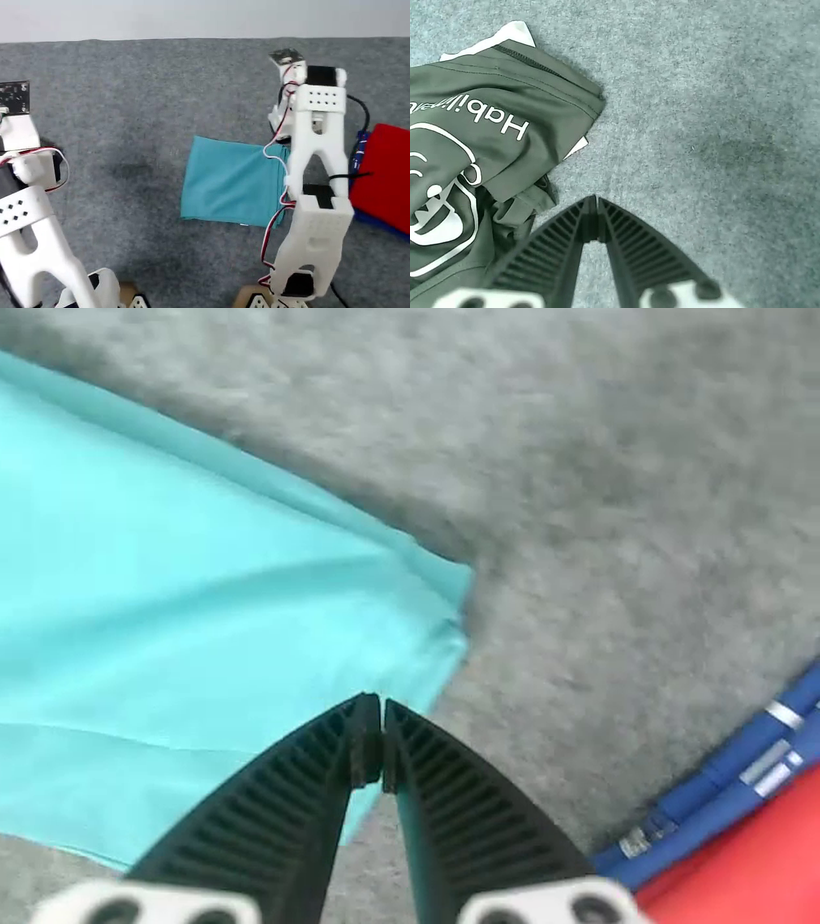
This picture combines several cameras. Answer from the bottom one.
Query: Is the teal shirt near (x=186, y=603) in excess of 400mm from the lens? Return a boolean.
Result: False
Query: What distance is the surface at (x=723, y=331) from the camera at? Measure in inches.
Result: 6.3in
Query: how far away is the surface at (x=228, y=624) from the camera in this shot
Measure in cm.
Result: 17.9cm
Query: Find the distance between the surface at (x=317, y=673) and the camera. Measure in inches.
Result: 7.4in
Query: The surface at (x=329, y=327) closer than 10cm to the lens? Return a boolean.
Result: False
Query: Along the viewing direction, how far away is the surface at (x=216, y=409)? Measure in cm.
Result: 17.2cm
